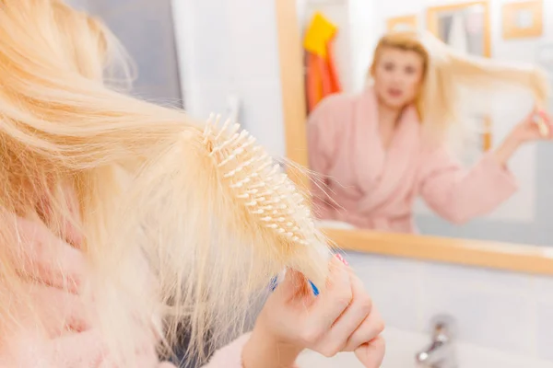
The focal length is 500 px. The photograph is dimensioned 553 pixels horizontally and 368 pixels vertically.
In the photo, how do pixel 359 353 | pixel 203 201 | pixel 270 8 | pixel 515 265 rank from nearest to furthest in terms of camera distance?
1. pixel 203 201
2. pixel 359 353
3. pixel 515 265
4. pixel 270 8

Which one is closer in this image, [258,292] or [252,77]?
[258,292]

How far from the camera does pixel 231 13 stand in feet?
3.67

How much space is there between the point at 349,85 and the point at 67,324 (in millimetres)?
671

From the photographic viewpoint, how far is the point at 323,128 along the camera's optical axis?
1.01m

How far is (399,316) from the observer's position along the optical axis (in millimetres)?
1013

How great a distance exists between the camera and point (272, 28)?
3.48ft

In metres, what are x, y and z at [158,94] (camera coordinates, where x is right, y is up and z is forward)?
(-0.28, 0.21, 1.17)

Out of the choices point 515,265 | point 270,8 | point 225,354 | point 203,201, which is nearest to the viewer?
point 203,201

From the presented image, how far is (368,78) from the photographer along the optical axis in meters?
0.93

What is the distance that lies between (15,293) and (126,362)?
0.13m

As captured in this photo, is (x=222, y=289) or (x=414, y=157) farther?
(x=414, y=157)

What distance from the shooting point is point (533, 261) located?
2.70 feet

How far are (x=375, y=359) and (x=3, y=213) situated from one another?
0.32m

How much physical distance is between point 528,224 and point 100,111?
2.36ft

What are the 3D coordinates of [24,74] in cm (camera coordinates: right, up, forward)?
(-20, 9, 39)

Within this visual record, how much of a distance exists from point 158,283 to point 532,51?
2.17 ft

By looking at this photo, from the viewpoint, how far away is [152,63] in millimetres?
1163

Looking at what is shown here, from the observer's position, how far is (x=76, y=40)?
0.62 metres

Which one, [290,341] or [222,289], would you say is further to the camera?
[290,341]

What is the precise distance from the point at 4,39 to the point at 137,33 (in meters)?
0.76

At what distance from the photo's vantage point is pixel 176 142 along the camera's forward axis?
33 cm

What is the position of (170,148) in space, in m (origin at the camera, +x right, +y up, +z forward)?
(-0.07, 0.02, 0.33)
